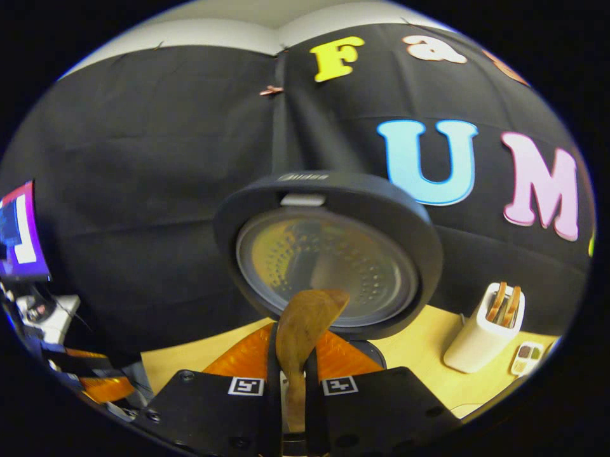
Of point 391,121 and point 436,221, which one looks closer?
point 436,221

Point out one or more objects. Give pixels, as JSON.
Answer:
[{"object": "spoon", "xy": [301, 324]}, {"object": "white chopstick holder", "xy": [483, 330]}, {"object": "lid", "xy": [328, 254]}, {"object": "lit monitor", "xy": [15, 231]}]

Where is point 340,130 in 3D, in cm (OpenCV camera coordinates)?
(16.3, -49.4, 79.6)

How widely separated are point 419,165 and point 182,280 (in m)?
1.176

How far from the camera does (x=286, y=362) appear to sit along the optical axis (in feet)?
0.279

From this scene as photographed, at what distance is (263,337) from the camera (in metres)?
0.109

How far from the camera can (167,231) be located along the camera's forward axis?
0.761m

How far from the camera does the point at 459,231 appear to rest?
0.493m

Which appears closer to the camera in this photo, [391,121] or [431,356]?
[431,356]

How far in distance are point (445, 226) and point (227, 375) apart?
0.682 m

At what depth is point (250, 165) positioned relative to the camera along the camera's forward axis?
40.13 inches

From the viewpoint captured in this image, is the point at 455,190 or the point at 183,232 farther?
the point at 183,232

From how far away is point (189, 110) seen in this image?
70.8 cm

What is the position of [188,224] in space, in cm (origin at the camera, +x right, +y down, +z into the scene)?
(-54.0, -2.5, 83.2)

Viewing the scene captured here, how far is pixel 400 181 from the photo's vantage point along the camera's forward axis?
689mm

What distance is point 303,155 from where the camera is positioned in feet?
3.169

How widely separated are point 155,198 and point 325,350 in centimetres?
92.4

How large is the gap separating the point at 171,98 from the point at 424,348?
1.440 metres
